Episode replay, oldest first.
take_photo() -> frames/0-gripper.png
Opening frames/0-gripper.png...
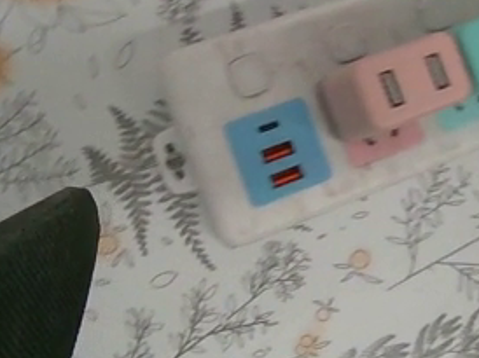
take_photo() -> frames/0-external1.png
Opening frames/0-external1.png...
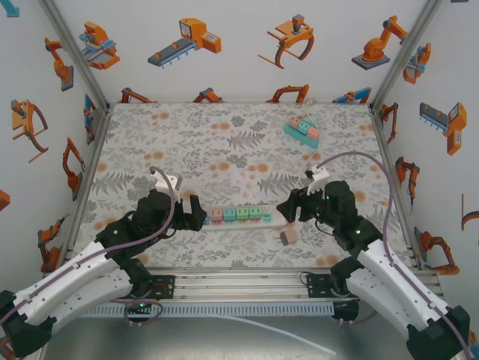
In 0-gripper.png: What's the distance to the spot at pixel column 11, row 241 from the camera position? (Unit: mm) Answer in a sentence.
The spot at pixel column 11, row 241 sits about 115 millimeters away.

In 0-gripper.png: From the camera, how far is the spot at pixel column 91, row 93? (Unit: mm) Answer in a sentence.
It's about 281 millimeters away.

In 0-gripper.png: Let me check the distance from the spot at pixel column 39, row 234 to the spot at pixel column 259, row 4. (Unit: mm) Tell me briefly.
Estimated: 195 millimeters.

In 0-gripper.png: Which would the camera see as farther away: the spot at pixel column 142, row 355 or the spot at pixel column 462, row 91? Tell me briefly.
Looks like the spot at pixel column 142, row 355.

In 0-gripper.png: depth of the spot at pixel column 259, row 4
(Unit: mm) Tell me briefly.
Close to 293 millimeters.

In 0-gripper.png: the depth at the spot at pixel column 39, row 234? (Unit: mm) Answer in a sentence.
That's 123 millimeters.

